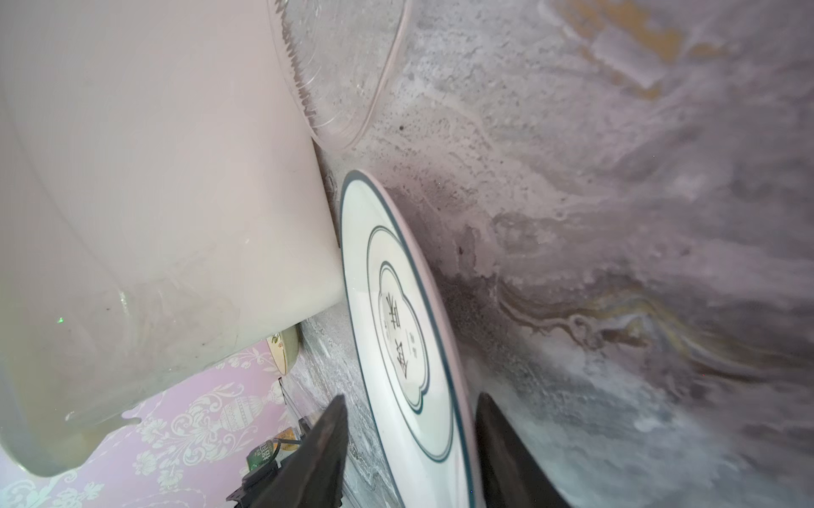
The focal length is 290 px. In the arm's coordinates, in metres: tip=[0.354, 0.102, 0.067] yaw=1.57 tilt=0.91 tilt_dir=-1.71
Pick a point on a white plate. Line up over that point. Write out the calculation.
White plate: pixel (402, 332)
Where the gripper would land: (503, 340)
Error right in the image: about -0.046 m
Error up in the image: about -0.012 m (measured parallel to the ground, though from here the point appears above the landing spot)
Image right, in the arm's axes = (cos(yaw), sin(yaw)) = (cos(1.57), sin(1.57)) = (0.001, 1.000)
Image up, in the arm's axes = (-sin(yaw), cos(yaw)) = (-1.000, 0.001)
Move = error right * image right + error up * image up = -0.046 * (0.001, 1.000) + (-0.012) * (-1.000, 0.001) = (0.012, -0.046) m
New position = tip + move = (0.354, 0.102) + (0.012, -0.046) = (0.366, 0.056) m
Length of the move = sqrt(0.012^2 + (-0.046)^2) = 0.048 m
Lined up to begin with (within 0.02 m)? 0.048 >= 0.02, so no
